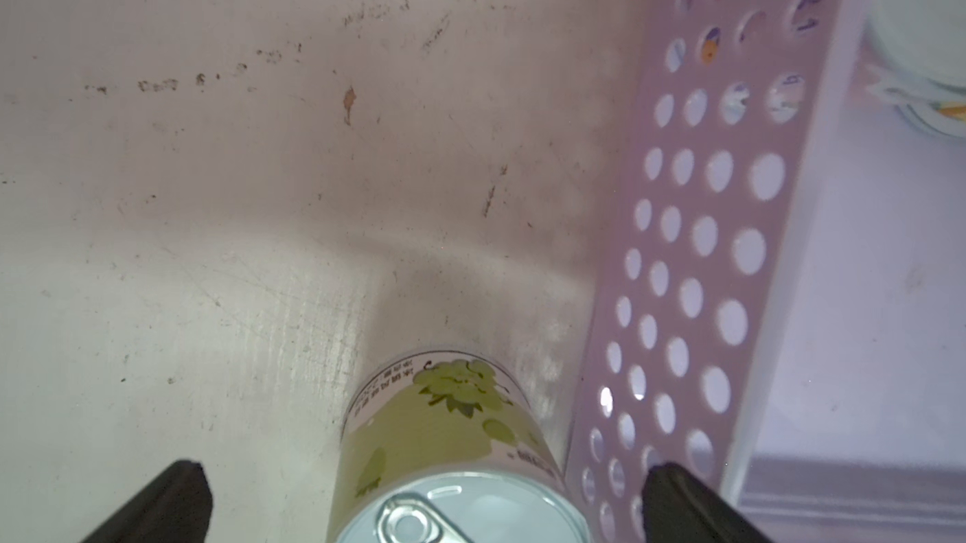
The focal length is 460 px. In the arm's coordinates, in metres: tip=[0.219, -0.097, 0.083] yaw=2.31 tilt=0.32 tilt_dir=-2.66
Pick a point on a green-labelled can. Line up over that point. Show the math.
Green-labelled can: pixel (447, 450)
Going straight down, the gripper lands at: (406, 344)
Error right in the image ≈ 0.007 m
Error up in the image ≈ -0.005 m
Image right, in the arm's axes = (cos(yaw), sin(yaw)) = (cos(2.31), sin(2.31)) = (-0.674, 0.739)
Image up, in the arm's axes = (-sin(yaw), cos(yaw)) = (-0.739, -0.674)
Move = error right * image right + error up * image up = 0.007 * (-0.674, 0.739) + (-0.005) * (-0.739, -0.674) = (-0.001, 0.009) m
Goal = tip + move = (0.219, -0.097) + (-0.001, 0.009) = (0.218, -0.088) m
Length of the move = sqrt((-0.001)^2 + 0.009^2) = 0.009 m
Lined up before moving (within 0.02 m)? 0.009 < 0.02, so yes
